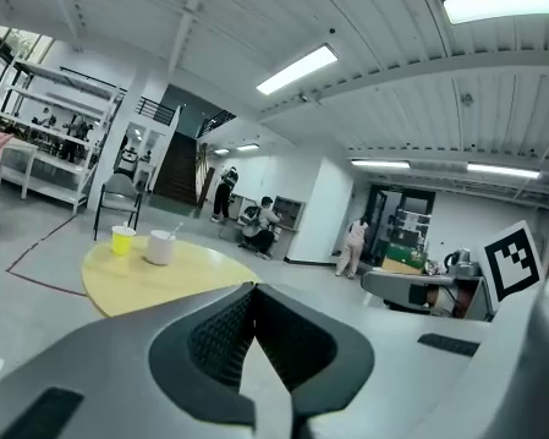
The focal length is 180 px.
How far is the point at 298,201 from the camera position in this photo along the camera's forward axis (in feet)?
13.618

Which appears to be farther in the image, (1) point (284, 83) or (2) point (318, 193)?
(2) point (318, 193)

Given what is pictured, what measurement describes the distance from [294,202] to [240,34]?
327.0cm

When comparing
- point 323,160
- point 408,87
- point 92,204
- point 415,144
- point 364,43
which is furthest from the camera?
point 323,160

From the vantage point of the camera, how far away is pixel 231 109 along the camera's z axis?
11.063 ft

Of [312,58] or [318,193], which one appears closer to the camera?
[312,58]

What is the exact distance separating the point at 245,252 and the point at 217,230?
2.856 ft

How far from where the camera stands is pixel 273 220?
384.6 centimetres

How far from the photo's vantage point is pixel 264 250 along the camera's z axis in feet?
12.613

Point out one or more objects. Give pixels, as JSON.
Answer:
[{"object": "straw", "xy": [175, 230]}]

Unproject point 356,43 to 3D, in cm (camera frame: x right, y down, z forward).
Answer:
(95.5, -185.9, 142.5)

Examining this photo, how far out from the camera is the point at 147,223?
114.97 inches

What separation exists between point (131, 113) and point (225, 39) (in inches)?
79.63

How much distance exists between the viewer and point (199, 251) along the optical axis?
2.685 ft

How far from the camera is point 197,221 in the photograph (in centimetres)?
374.5

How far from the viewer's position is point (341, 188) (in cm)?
456.0

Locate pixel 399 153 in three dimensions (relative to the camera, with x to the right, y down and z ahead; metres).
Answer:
(2.636, -1.304, 3.393)

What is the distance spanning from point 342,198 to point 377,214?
148.2cm
